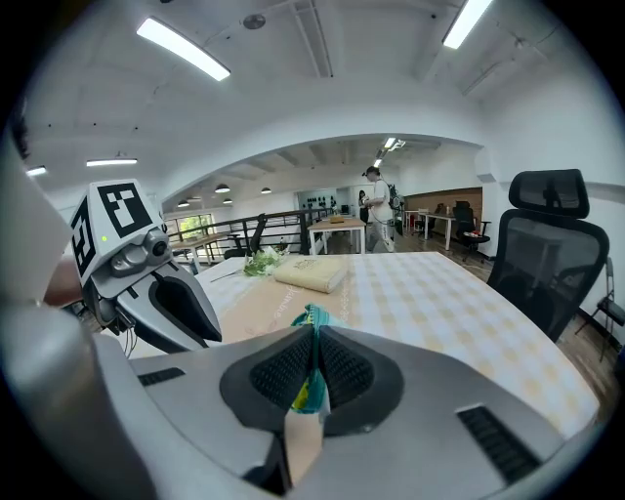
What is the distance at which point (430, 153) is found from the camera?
3378 millimetres

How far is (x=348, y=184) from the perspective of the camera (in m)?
4.798

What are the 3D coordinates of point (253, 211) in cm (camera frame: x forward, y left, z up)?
(502.4, 226.8, 153.4)

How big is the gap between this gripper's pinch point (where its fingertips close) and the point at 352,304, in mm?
279

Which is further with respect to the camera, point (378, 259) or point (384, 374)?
point (378, 259)

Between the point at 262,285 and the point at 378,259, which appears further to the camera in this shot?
the point at 378,259

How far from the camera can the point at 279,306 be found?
37.7 centimetres

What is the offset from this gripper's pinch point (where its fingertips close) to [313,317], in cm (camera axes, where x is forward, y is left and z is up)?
(2.0, -0.5, -0.5)

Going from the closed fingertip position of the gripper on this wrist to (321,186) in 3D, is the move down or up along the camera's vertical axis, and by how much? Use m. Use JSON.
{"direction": "up", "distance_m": 2.445}

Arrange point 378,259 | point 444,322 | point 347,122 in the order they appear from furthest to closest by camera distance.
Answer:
point 347,122 > point 378,259 > point 444,322

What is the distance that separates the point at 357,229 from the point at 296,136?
203.9cm

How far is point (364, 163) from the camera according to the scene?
4.516 meters

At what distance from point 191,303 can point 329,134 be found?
2950 mm

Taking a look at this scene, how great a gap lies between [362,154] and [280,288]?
5.543 metres

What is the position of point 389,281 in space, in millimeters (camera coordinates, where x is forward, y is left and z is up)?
(434, -232, -89)

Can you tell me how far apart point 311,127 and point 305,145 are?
0.340 metres

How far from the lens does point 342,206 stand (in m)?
5.079

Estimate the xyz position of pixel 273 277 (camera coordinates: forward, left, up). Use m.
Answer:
(0.553, 0.161, -0.094)

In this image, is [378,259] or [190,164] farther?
[190,164]

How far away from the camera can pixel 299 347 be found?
0.085m

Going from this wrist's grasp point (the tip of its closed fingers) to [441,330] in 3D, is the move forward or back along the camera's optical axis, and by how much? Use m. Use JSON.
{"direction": "forward", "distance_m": 0.111}

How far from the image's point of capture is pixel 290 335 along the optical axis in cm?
9.0

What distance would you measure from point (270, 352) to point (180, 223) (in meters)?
6.780

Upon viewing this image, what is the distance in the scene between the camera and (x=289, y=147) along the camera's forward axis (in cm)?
243.2

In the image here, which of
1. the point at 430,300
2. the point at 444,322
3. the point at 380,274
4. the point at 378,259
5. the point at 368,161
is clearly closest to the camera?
the point at 444,322

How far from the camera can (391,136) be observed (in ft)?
6.609

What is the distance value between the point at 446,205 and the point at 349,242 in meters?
3.109
